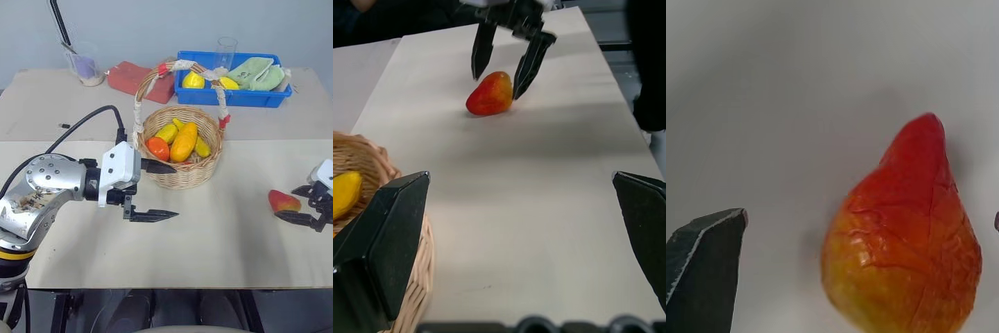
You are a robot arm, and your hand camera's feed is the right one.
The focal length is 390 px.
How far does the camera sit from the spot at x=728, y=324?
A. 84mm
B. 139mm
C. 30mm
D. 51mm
A.
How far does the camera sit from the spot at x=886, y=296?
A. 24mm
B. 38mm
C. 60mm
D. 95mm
D.
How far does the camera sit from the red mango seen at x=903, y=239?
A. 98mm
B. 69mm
A.
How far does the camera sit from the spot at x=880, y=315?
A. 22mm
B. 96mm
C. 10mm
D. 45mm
B.
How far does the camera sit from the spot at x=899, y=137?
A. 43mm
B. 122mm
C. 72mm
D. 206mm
B.
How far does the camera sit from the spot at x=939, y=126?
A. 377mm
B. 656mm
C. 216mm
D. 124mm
D.
